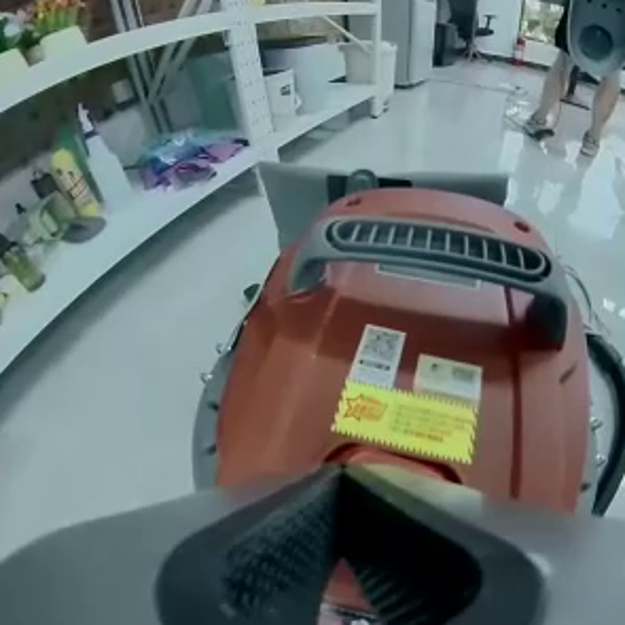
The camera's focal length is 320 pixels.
<question>What depth would a depth sensor at the camera report for the hose at (606, 359) in metres? A rough figure will do. Answer in JSON.</question>
<answer>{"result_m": 0.59}</answer>
<question>Tell me the actual length of the yellow label at (414, 422). Report lengths in metres. A rough figure will do. Answer in JSON.</question>
<answer>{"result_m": 0.06}</answer>
<question>In this image, is the yellow label at (414, 422) narrower than 0.047m? Answer in JSON.</question>
<answer>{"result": true}</answer>
